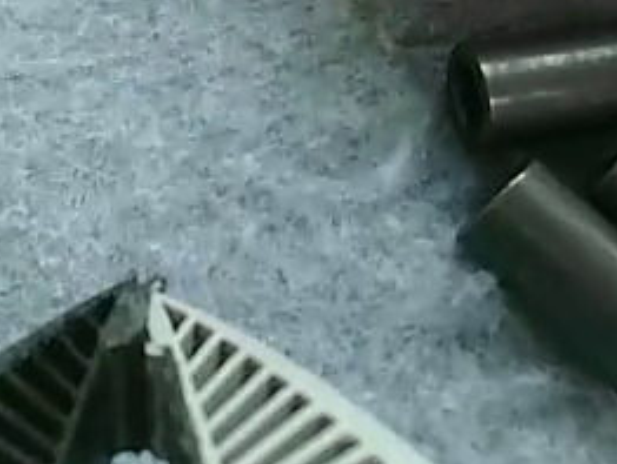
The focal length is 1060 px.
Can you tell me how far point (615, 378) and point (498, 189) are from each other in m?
0.034

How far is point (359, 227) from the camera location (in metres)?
0.169

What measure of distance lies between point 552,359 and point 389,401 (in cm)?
2.6

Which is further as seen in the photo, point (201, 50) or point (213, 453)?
point (201, 50)

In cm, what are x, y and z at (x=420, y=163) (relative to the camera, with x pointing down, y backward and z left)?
(-1.1, -17.3, -1.8)

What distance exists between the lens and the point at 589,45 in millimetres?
165

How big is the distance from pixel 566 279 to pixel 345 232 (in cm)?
3.4

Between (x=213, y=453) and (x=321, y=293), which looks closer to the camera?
(x=213, y=453)

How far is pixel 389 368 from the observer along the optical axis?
16.4cm

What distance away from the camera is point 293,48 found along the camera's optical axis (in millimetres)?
176

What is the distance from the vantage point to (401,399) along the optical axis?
163 mm

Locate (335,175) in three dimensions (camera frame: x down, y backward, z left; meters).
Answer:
(-0.009, -0.171, -0.004)

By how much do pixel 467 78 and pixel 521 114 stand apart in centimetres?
1.0

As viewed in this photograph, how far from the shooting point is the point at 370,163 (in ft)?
0.565

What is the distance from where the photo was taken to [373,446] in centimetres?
10.1

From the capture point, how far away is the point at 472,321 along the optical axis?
0.167 meters

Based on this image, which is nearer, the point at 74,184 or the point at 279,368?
the point at 279,368

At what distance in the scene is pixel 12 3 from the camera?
0.566 feet

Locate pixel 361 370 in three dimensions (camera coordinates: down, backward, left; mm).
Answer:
(21, -163, -8)

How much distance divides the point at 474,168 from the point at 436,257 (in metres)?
0.016
